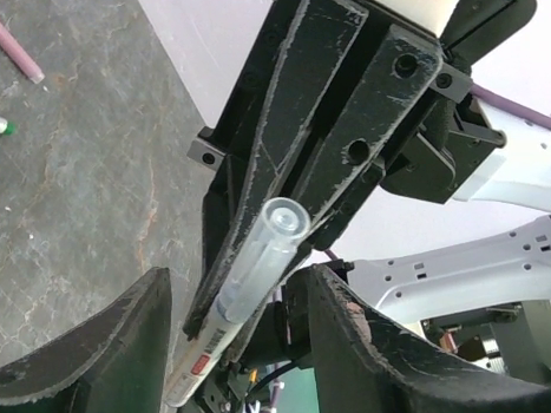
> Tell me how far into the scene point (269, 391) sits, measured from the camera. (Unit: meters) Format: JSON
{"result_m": 0.595}
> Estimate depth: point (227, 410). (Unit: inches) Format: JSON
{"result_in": 19.0}
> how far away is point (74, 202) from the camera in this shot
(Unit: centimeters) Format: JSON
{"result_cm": 38.6}
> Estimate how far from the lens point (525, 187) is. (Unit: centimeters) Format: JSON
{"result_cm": 34.6}
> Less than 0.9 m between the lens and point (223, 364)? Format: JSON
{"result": true}
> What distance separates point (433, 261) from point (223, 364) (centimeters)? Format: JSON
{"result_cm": 22.4}
